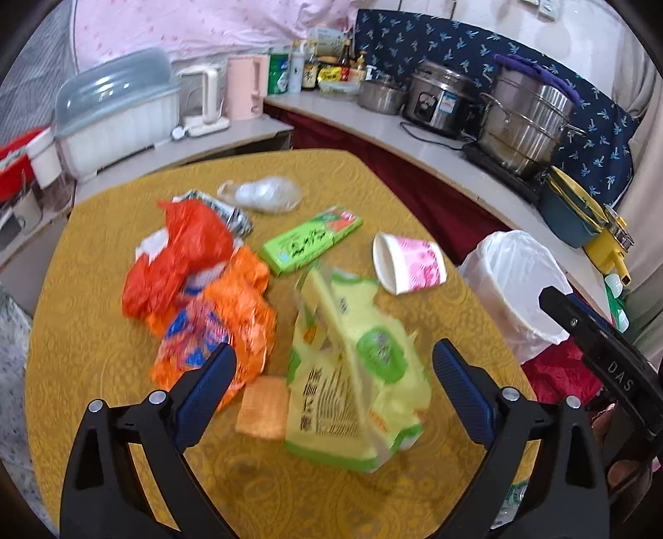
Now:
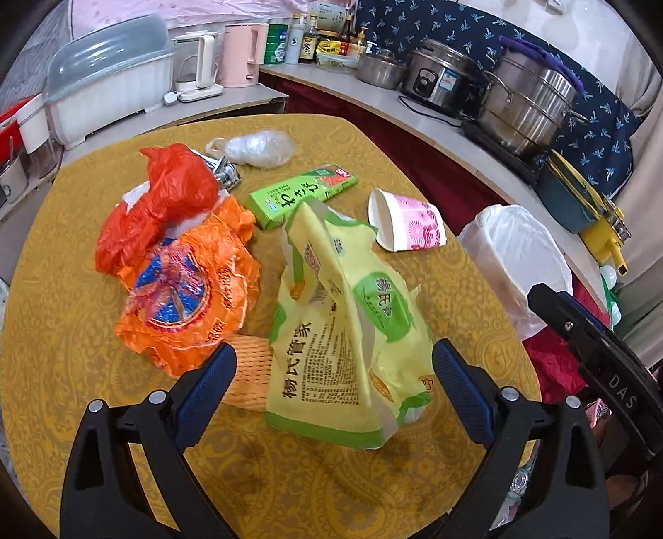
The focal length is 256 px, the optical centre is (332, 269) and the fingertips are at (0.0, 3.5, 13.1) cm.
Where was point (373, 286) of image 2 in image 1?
[373, 340]
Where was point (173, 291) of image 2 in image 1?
[200, 340]
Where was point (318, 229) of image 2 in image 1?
[324, 293]
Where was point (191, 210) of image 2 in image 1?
[209, 263]
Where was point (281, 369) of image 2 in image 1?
[297, 407]
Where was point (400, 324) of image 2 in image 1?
[397, 370]
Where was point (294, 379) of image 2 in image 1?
[309, 416]
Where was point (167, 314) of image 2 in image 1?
[196, 361]
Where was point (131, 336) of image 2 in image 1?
[164, 380]
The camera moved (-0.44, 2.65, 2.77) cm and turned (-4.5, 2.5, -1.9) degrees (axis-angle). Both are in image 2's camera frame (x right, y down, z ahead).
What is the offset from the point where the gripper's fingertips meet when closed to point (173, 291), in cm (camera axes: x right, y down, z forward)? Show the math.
Same point in image 1: (200, 340)
Lens distortion: too large to triangulate
Estimated depth ≈ 17.1 cm
Right of the camera ≈ -12.5 cm
Down from the camera ≈ 1.7 cm
Offset = (right, down, depth) - fingertips = (-12.5, 1.7, 17.1) - (0.0, 3.5, 13.1) = (-12.5, -1.8, 4.0) cm
Between the fingers? no
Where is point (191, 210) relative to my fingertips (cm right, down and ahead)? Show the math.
Same point in image 1: (209, 263)
Lens distortion: too large to triangulate
Estimated depth ≈ 21.1 cm
Right of the camera ≈ -13.4 cm
Down from the camera ≈ -5.5 cm
Offset = (right, down, depth) - fingertips = (-13.4, -5.5, 21.1) - (0.0, 3.5, 13.1) = (-13.4, -9.0, 8.0) cm
Between the fingers? no
